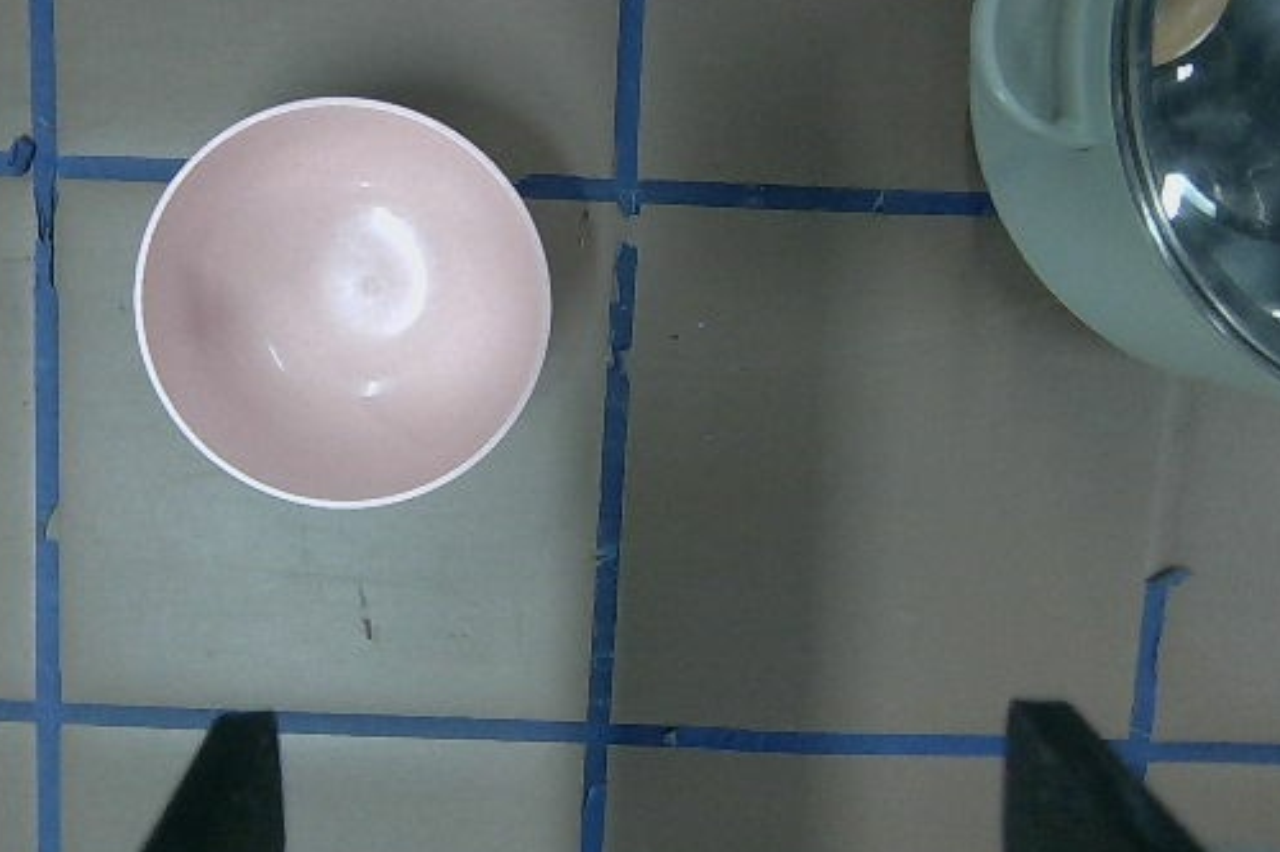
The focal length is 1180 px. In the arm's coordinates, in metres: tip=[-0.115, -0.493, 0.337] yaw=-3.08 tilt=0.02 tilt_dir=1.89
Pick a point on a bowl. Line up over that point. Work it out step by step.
Bowl: at (344, 285)
Where the gripper would land: (567, 348)
Offset right in the picture ≈ -0.092 m
Offset up in the picture ≈ 0.029 m
Picture right, in the arm's axes = (cos(yaw), sin(yaw)) = (cos(-3.08), sin(-3.08)) = (-0.998, -0.062)
Picture up, in the arm's axes = (-sin(yaw), cos(yaw)) = (0.062, -0.998)
Move = offset right · picture right + offset up · picture up = -0.092 · (-0.998, -0.062) + 0.029 · (0.062, -0.998) = (0.094, -0.023) m
Goal = tip + move = (-0.115, -0.493) + (0.094, -0.023) = (-0.021, -0.516) m
Length of the move = √(0.094² + (-0.023)²) = 0.097 m
Already lined up (within 0.02 m)? 0.097 ≥ 0.02, so no
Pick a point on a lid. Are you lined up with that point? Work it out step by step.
Lid: at (1237, 3)
Where the gripper would land: (567, 348)
Offset right in the picture ≈ 0.253 m
Offset up in the picture ≈ 0.135 m
Picture right, in the arm's axes = (cos(yaw), sin(yaw)) = (cos(-3.08), sin(-3.08)) = (-0.998, -0.062)
Picture up, in the arm's axes = (-sin(yaw), cos(yaw)) = (0.062, -0.998)
Move = offset right · picture right + offset up · picture up = 0.253 · (-0.998, -0.062) + 0.135 · (0.062, -0.998) = (-0.244, -0.150) m
Goal = tip + move = (-0.115, -0.493) + (-0.244, -0.150) = (-0.359, -0.643) m
Length of the move = √((-0.244)² + (-0.150)²) = 0.286 m
Lined up (within 0.02 m)? 0.286 ≥ 0.02, so no
